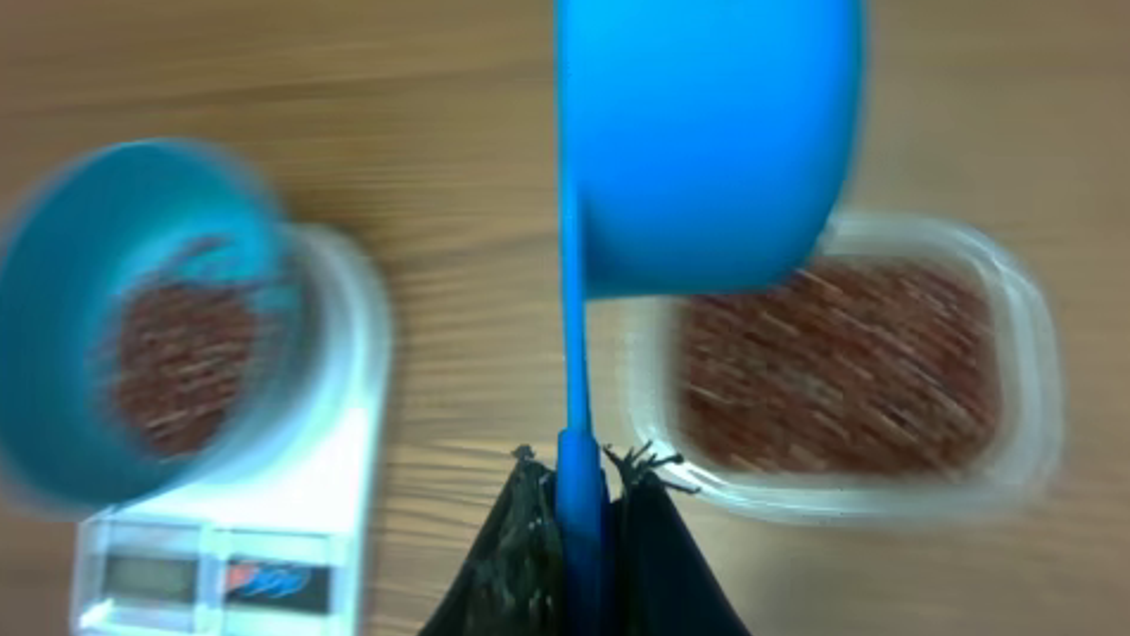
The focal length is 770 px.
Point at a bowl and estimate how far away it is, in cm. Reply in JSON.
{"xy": [157, 193], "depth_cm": 39.8}
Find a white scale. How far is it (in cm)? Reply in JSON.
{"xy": [221, 563], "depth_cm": 39.0}
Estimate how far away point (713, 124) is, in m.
0.11
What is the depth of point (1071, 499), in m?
0.34
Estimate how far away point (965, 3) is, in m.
0.42
